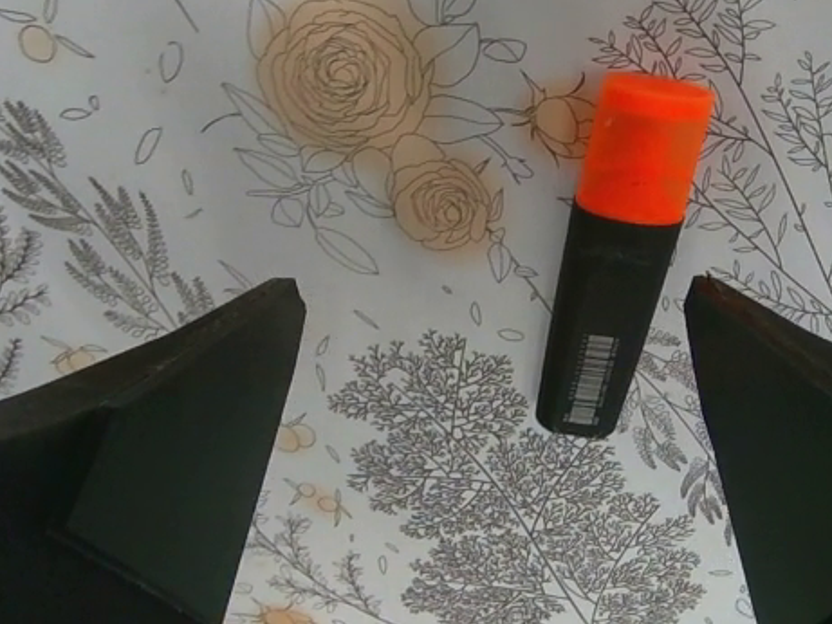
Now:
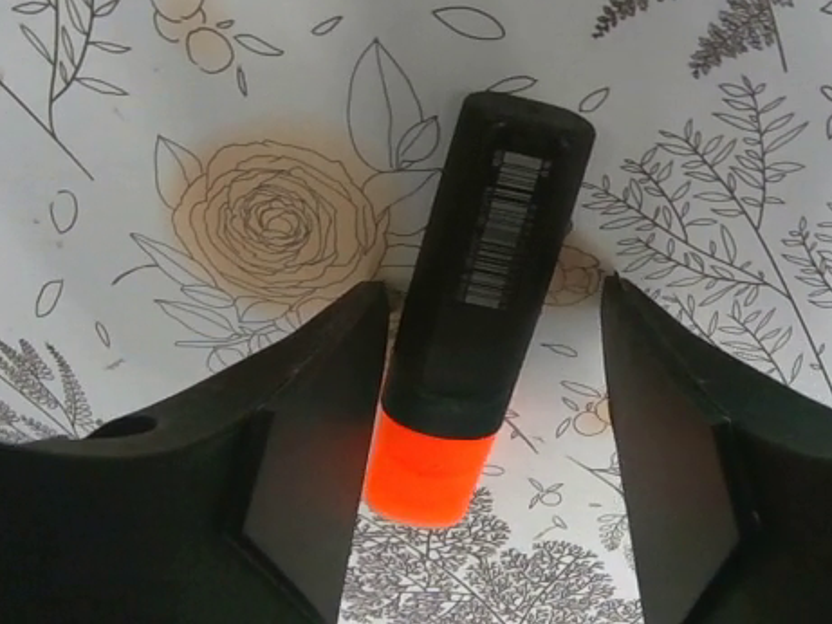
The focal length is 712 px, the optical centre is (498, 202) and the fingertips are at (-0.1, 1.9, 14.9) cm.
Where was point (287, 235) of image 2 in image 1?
[349, 85]
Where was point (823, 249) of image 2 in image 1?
[797, 106]
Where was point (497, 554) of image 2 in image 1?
[515, 434]
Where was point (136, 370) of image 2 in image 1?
[211, 220]
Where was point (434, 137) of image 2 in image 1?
out of view
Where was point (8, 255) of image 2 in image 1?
[120, 103]
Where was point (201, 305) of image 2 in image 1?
[272, 154]
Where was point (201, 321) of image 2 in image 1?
[270, 170]
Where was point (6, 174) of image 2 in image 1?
[130, 26]
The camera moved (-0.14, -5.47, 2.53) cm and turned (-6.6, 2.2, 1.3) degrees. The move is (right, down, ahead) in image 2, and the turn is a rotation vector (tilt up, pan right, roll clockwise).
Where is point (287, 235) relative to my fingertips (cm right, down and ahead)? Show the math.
Match in image 1: (349, 85)
Lens distortion: small
Without the rotation = (349, 85) rotated by (6.6, -2.2, -1.3) degrees = (312, 1)
Disparity in y = 1 - 235 = -234 px
Pixels from centre = 1 - 202 = -201 px
Depth = (focal length · move down - pixels from centre · move ahead) / disparity = (712 · (-5.47) - (-201) · 2.53) / (-234) = (-3894.64 - (-508.53)) / (-234) = -3386.11 / (-234) = 14.5 cm
Right of the camera = (x - centre x) · depth / focal length = (287 - 498) · 14.5 / 712 = -4.3 cm
Down from the camera = (y - centre y) · depth / focal length = (235 - 202) · 14.5 / 712 = 0.7 cm
From the fingertips = (right, down, depth) - fingertips = (-4.3, 0.7, 14.5) - (-0.1, 1.9, 14.9) = (-4.2, -1.2, -0.4) cm
Between the fingers? maybe
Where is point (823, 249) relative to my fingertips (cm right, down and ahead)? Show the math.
Match in image 1: (797, 106)
Lens distortion: small
Without the rotation = (797, 106) rotated by (6.6, -2.2, -1.3) degrees = (769, 16)
Disparity in y = 16 - 249 = -233 px
Pixels from centre = 16 - 202 = -186 px
Depth = (focal length · move down - pixels from centre · move ahead) / disparity = (712 · (-5.47) - (-186) · 2.53) / (-233) = (-3894.64 - (-470.58)) / (-233) = -3424.06 / (-233) = 14.7 cm
Right of the camera = (x - centre x) · depth / focal length = (823 - 498) · 14.7 / 712 = 6.7 cm
Down from the camera = (y - centre y) · depth / focal length = (249 - 202) · 14.7 / 712 = 1.0 cm
From the fingertips = (right, down, depth) - fingertips = (6.7, 1.0, 14.7) - (-0.1, 1.9, 14.9) = (6.8, -0.9, -0.2) cm
Between the fingers? no
